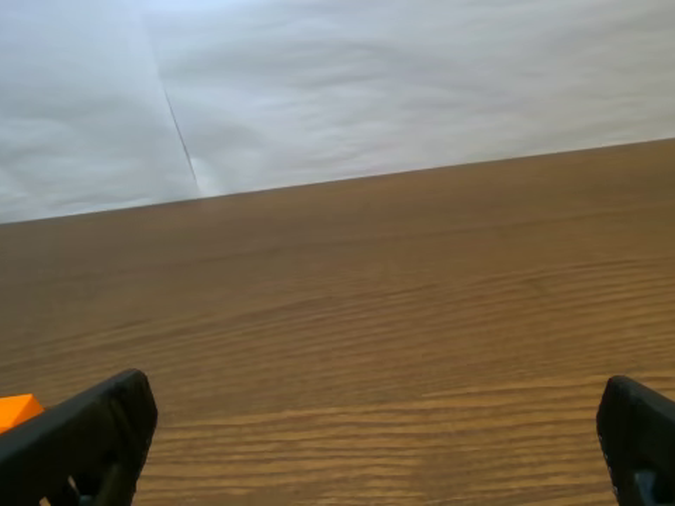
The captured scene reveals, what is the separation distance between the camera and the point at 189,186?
65.4cm

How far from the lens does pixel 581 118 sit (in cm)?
57.9

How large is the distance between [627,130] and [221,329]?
567 millimetres

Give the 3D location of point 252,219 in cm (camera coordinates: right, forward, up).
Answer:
(-10.3, 57.6, 4.0)

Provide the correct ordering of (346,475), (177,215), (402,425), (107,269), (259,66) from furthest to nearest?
1. (177,215)
2. (259,66)
3. (107,269)
4. (402,425)
5. (346,475)

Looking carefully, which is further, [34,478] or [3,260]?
[3,260]

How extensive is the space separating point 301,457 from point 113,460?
21.3cm

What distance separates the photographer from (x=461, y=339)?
0.34 m

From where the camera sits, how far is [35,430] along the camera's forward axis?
7.5 cm

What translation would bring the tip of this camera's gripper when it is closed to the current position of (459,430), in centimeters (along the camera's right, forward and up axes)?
(6.7, 17.9, -7.9)

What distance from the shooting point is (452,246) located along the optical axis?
45.3 cm

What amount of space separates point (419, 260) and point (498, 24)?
0.31m

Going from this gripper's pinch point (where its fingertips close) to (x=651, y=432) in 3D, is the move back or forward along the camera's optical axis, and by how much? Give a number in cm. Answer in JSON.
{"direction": "back", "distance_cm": 2.3}

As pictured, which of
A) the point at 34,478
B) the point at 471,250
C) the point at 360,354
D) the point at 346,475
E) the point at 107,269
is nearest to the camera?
the point at 34,478

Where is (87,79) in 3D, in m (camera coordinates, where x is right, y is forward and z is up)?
(-0.299, 0.581, 0.209)

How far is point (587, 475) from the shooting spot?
0.24 m

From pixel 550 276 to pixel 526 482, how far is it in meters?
0.20

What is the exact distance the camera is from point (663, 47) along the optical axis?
52.7 cm

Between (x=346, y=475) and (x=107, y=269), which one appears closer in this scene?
(x=346, y=475)

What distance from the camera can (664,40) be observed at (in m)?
0.52

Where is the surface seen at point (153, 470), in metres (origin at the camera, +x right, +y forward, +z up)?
(-0.114, 0.295, -0.136)

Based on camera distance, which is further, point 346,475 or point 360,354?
point 360,354

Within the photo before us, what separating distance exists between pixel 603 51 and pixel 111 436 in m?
0.64

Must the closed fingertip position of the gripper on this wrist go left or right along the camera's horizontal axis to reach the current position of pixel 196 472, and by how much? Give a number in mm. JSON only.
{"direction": "left", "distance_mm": 94}

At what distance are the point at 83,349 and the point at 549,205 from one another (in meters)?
0.48

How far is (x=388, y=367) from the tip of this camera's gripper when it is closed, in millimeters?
241

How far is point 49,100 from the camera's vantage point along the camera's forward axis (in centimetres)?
59.7
